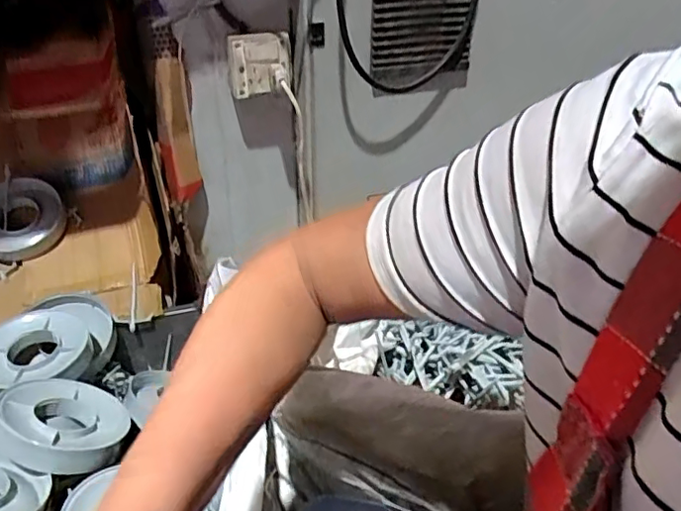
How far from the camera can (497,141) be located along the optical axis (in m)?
0.282

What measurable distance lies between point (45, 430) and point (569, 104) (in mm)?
664

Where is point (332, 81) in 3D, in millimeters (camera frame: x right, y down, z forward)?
(-14, -261, 862)

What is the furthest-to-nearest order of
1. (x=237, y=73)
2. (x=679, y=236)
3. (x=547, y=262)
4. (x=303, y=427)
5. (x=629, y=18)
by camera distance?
(x=629, y=18), (x=237, y=73), (x=303, y=427), (x=547, y=262), (x=679, y=236)

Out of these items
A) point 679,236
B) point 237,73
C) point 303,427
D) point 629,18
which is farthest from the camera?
point 629,18

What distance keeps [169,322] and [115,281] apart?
127mm

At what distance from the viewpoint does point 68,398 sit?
73.8cm

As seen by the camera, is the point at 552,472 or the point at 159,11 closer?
the point at 552,472

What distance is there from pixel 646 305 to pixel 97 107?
4.044ft

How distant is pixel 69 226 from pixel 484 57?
31.65 inches

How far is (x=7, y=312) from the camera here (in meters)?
0.977

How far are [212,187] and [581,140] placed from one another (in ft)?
2.756

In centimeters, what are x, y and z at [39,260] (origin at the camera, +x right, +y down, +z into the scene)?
(-56.5, 1.0, 103.3)

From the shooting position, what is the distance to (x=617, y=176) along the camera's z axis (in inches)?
8.84

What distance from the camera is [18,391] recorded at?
0.715 metres

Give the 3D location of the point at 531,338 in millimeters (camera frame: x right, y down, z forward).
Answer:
(85, 37, 265)

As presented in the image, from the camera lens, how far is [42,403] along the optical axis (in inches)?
27.99

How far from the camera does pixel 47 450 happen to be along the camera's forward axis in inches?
24.63

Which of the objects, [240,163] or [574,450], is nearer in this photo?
[574,450]

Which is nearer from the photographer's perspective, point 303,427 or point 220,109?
point 303,427

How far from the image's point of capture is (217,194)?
102.6cm

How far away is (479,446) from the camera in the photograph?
1.644 feet

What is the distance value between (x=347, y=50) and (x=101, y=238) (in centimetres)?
60.4
